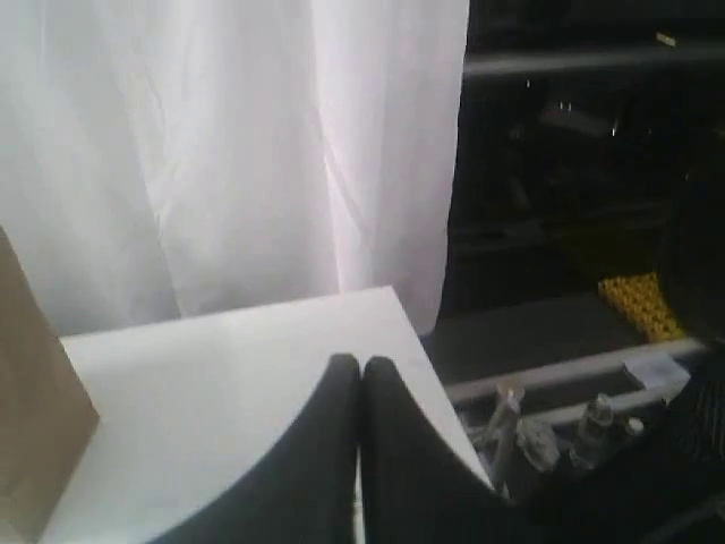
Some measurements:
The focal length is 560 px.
Any idea how far pixel (118, 215) is from the white curtain @ (227, 147)? Report lengths in meters. Digits only.

0.171

Any idea how far pixel (70, 311) is from pixel (552, 57)? Report lengths in meters. Digits only.

1.123

Any idea how far pixel (410, 134) is from pixel (30, 61)? Report lengths in meters. Digits only.

0.453

Any idea how far pixel (45, 485) is from pixel (111, 176)? Report lengths in meters. Digits only.

0.360

Quick one: pixel (30, 61) or pixel (552, 57), which is farther out from the camera?

pixel (552, 57)

Does the white curtain @ (227, 147) fall at a range of less than 0.52 m from the camera? (yes/no)

No.

Camera distance of pixel (118, 215)? Report lengths in meters. Digits only.

0.732

